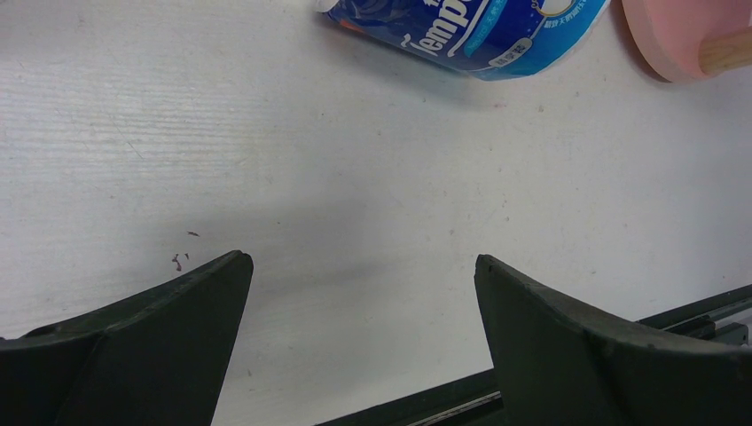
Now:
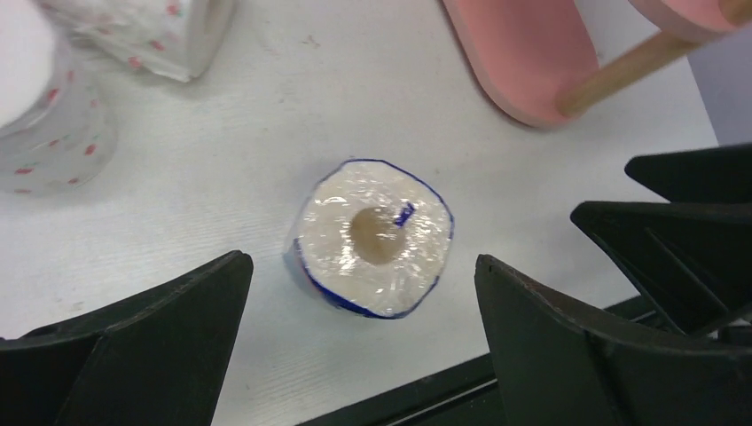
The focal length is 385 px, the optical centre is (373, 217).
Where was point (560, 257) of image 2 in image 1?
[638, 248]
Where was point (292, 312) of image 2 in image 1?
[327, 274]
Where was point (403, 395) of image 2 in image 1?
[445, 395]
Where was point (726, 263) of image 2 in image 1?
out of view
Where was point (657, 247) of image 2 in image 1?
moved
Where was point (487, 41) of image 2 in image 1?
out of view
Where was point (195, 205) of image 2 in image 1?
[200, 77]
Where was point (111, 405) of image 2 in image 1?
on the gripper
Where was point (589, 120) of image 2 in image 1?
[706, 85]
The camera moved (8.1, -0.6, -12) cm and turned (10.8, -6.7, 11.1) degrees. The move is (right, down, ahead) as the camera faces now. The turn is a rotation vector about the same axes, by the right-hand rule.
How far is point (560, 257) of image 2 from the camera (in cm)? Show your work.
Same point in image 1: (638, 248)
Lens distortion: small
Corrected for the turn = (638, 248) rotated by (-10.8, 6.7, -11.1) degrees = (726, 266)
Parallax in x = 726 - 560 = 166 px
Pixels from centre = 726 - 373 = 353 px
Depth = (focal length · move right - pixels from centre · move ahead) / parallax = (385 · 8.1 - 353 · (-12)) / 166 = (3118.5 - (-4236)) / 166 = 7354.5 / 166 = 44.3 cm
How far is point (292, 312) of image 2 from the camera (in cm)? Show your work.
Same point in image 1: (327, 274)
Lens distortion: small
Corrected for the turn = (327, 274) rotated by (-10.8, 6.7, -11.1) degrees = (391, 354)
Parallax in x = 391 - 292 = 99 px
Pixels from centre = 391 - 373 = 18 px
Depth = (focal length · move right - pixels from centre · move ahead) / parallax = (385 · 8.1 - 18 · (-12)) / 99 = (3118.5 - (-216)) / 99 = 3334.5 / 99 = 33.7 cm
